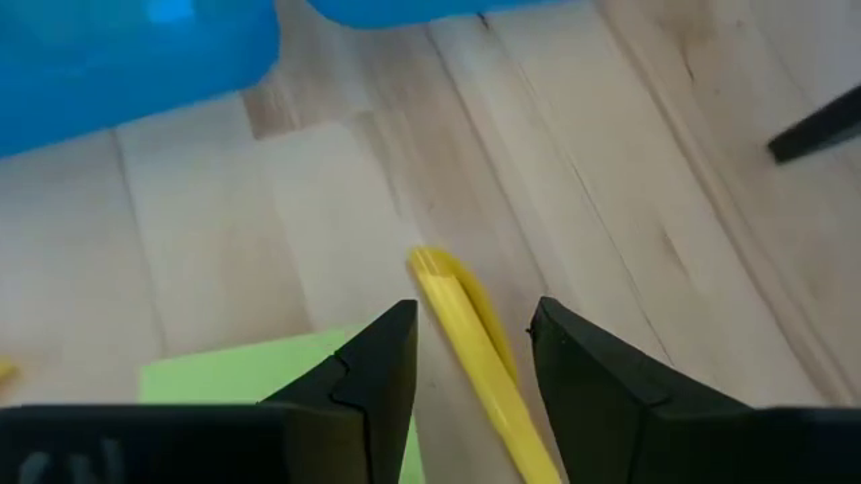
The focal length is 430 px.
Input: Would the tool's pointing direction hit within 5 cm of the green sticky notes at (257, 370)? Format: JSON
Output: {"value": false}
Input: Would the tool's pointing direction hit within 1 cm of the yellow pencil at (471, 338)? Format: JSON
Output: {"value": false}
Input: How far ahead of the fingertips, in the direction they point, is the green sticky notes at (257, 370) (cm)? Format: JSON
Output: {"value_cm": 1.3}
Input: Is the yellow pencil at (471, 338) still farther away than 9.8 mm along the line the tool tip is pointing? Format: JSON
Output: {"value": true}
